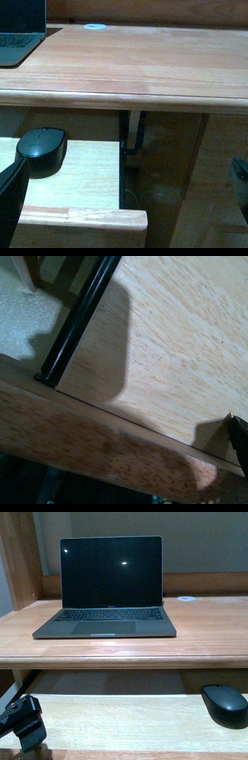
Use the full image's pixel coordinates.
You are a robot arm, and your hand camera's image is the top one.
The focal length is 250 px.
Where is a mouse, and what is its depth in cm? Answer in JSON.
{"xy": [42, 145], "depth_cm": 28.7}
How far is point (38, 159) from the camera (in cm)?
27.4
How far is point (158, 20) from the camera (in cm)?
73.4
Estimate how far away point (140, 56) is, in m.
0.461
